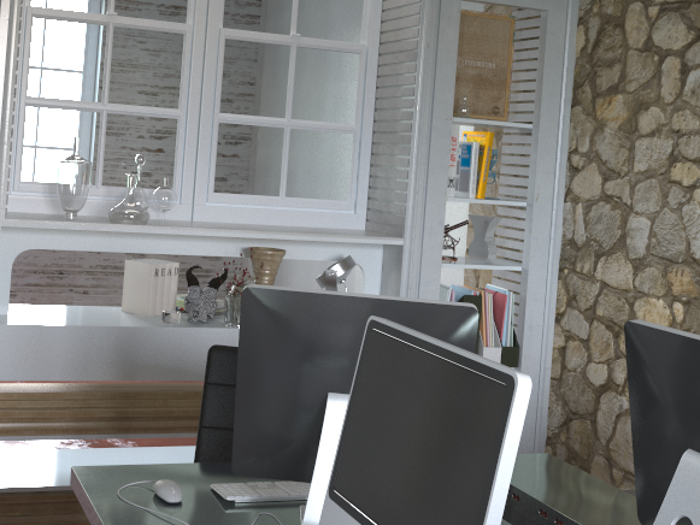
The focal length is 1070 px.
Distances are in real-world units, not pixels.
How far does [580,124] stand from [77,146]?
1941mm

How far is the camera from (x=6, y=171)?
3433 millimetres

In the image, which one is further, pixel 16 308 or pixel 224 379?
pixel 16 308

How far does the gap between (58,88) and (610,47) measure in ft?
6.82

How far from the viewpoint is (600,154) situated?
4.12m

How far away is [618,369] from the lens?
402 cm

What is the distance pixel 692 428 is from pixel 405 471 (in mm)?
619

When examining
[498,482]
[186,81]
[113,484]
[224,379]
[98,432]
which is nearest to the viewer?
[498,482]

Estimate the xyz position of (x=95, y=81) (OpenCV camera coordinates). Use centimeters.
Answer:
(-94, -67, 386)

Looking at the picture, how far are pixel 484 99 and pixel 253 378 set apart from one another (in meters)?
2.36

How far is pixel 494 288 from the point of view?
14.6 feet

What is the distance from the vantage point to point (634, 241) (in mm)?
3945

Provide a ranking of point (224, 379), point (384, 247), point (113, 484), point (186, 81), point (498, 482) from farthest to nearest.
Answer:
point (384, 247)
point (186, 81)
point (224, 379)
point (113, 484)
point (498, 482)

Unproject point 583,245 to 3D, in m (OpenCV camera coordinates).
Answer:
(0.90, -0.07, 4.22)

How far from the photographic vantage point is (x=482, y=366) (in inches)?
62.7

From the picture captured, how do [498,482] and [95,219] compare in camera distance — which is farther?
[95,219]

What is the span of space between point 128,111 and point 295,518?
2.07 m

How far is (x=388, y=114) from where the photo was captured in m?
4.20

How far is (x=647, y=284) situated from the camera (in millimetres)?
3875

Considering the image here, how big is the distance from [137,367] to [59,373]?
0.27m

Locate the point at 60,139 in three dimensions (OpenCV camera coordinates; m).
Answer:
(-1.06, -0.45, 3.84)

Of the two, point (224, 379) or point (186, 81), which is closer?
point (224, 379)

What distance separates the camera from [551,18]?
4.21 metres
